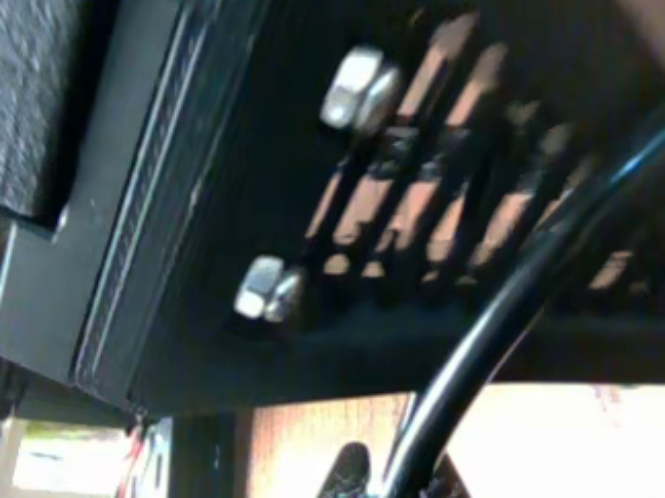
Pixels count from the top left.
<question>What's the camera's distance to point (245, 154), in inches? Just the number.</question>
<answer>2.1</answer>
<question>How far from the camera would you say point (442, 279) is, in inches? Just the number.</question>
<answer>2.7</answer>
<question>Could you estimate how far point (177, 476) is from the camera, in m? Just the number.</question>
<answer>0.277</answer>
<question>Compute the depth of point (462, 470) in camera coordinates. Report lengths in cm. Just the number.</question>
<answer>15.7</answer>
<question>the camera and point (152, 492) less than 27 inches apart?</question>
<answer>Yes.</answer>
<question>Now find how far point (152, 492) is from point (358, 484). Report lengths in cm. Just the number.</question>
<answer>23.0</answer>
